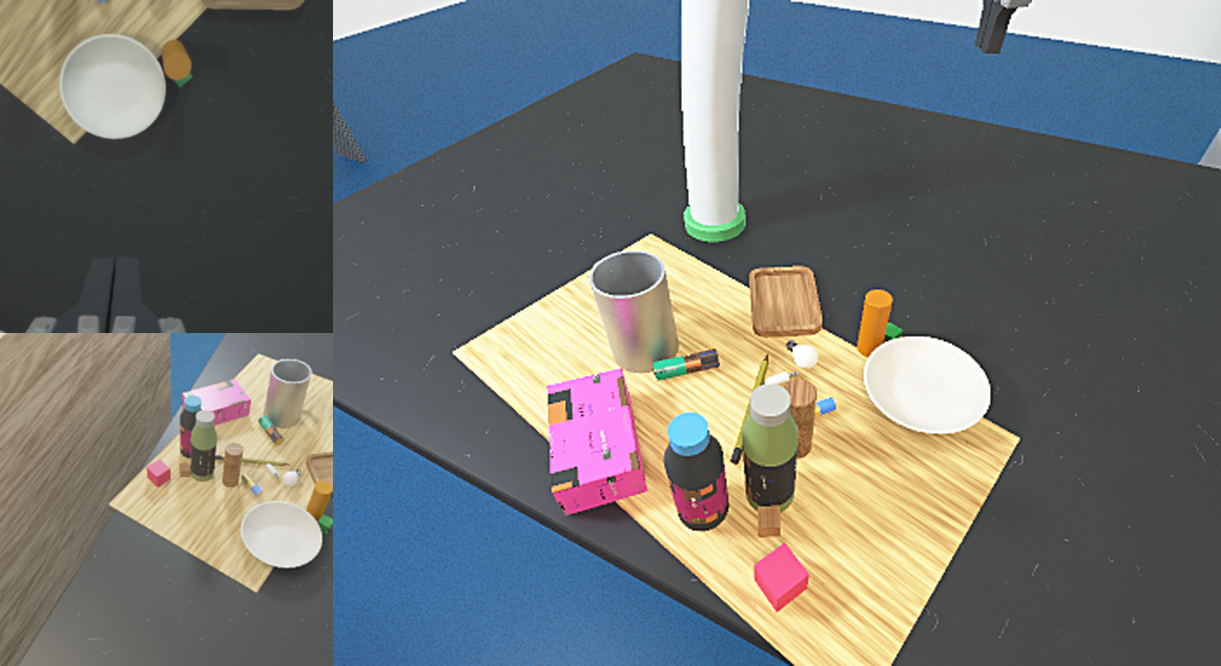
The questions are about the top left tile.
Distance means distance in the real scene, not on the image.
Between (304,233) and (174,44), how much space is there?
0.372 meters

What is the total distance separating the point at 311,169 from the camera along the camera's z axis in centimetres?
51.9

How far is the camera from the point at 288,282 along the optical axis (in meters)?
0.628

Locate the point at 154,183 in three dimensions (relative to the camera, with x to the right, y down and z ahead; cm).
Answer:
(-1.9, 2.5, 51.8)

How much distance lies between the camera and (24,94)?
44.4 cm

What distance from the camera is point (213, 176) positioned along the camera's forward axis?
51.7 centimetres

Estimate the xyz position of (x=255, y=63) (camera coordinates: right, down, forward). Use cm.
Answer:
(11.0, -12.8, 44.1)

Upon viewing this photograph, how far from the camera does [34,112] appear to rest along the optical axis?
45.6cm

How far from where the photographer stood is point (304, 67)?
0.446 metres

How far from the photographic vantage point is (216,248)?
22.99 inches

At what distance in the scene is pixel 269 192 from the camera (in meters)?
0.535

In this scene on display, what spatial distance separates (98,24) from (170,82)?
112mm

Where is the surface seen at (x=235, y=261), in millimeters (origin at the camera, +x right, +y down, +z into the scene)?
(116, 161, 599)

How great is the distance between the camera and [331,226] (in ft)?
1.871
